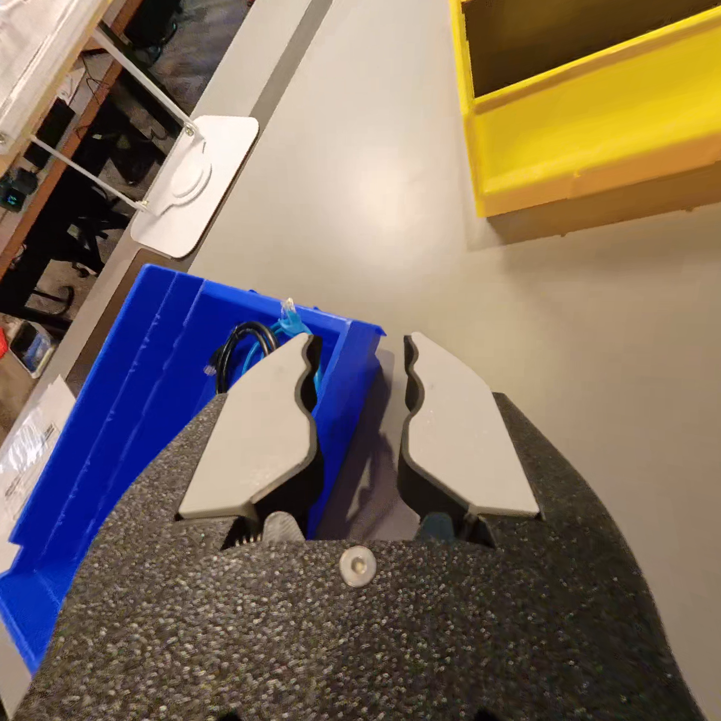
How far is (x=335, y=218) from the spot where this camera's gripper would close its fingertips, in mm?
240

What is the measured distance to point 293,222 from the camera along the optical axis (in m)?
0.35

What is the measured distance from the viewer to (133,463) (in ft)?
0.97

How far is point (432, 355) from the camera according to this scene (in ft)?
0.36

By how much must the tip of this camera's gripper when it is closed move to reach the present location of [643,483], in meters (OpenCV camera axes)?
(0.175, 0.086, 0.043)

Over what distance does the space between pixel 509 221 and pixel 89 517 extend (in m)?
0.46

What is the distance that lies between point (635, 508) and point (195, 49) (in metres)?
3.73

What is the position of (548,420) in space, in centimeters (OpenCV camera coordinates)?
(13.3, 4.2, 21.3)

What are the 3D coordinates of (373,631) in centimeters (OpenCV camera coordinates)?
(0.2, 3.8, 4.3)

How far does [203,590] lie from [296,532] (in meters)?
0.02

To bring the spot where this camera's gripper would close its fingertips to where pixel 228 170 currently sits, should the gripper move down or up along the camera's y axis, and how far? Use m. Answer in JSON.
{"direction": "up", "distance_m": 0.253}

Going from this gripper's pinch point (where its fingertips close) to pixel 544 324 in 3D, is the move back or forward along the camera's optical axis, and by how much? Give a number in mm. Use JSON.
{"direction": "forward", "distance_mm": 86}

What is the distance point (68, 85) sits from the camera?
121.5cm

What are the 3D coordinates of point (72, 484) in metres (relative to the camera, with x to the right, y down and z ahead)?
(-0.249, 0.107, 0.261)

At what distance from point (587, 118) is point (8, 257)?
1.71 m

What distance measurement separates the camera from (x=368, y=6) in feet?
1.31

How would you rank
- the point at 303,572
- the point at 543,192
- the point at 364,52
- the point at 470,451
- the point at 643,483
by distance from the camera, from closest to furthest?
the point at 303,572, the point at 470,451, the point at 643,483, the point at 543,192, the point at 364,52

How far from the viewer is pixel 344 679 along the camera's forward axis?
0.127 ft

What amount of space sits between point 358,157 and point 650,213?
27.4 cm

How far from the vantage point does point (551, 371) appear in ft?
0.72

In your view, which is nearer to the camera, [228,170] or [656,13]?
[656,13]

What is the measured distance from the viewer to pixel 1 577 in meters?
0.24

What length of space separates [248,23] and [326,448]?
0.71 metres

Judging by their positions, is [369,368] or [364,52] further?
[364,52]

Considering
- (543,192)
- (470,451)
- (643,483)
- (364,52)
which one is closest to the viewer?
(470,451)

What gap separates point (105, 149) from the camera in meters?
1.24

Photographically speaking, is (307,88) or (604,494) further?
(307,88)
